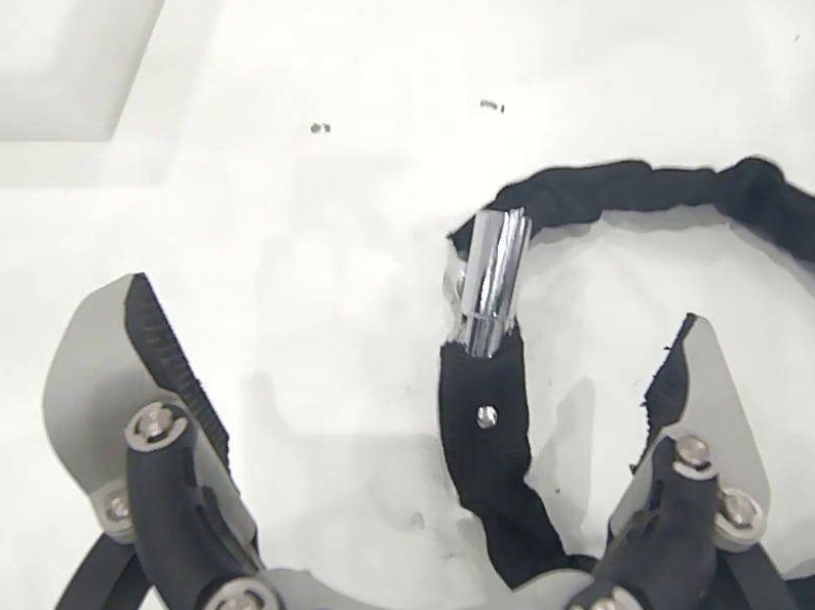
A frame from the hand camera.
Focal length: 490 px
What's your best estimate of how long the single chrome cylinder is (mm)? 46
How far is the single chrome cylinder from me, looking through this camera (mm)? 155
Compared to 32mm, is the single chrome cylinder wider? No
